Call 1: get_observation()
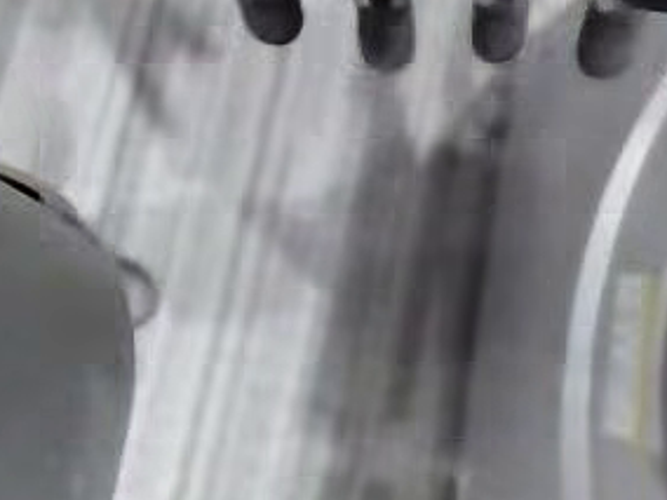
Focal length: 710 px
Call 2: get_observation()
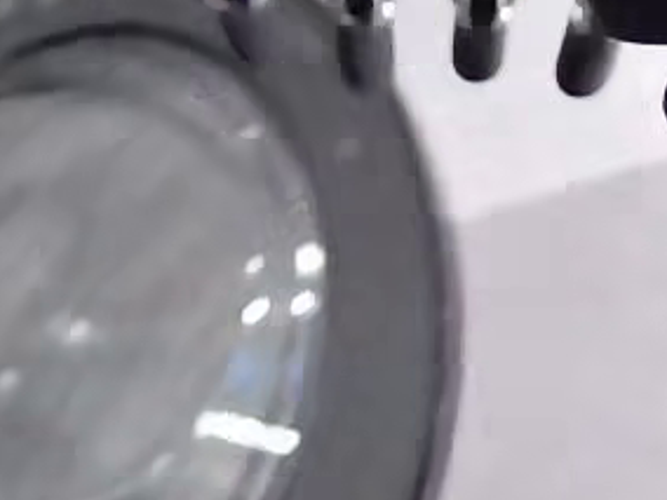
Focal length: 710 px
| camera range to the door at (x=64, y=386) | 34 centimeters |
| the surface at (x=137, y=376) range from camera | 32 centimeters |
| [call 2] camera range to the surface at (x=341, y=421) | 27 centimeters |
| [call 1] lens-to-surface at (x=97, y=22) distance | 59 centimeters |
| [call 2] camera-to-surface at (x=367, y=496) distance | 26 centimeters |
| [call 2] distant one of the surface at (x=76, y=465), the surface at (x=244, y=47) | the surface at (x=76, y=465) |
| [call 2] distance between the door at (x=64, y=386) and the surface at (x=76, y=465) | 3 centimeters |
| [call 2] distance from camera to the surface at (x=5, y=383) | 35 centimeters |
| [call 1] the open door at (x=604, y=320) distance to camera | 47 centimeters |
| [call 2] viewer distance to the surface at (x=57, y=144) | 38 centimeters |
